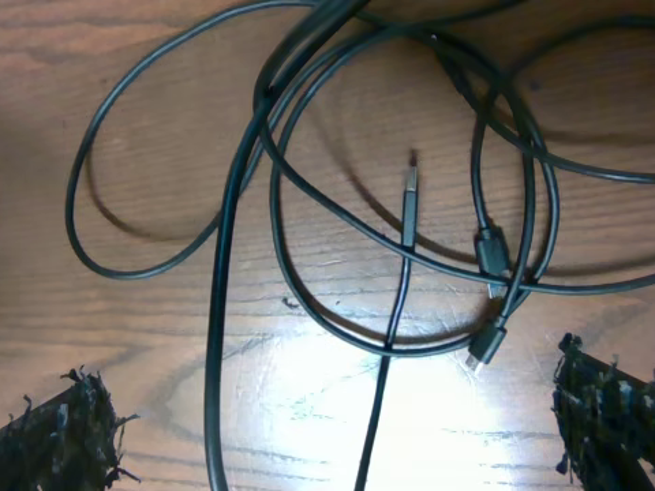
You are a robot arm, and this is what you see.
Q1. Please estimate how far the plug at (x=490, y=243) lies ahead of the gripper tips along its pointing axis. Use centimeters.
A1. 12.9

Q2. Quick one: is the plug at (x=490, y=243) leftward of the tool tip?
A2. No.

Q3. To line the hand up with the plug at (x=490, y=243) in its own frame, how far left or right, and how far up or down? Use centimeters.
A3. 8.4 to the right; 2.0 down

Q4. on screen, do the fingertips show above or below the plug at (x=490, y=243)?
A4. Below.

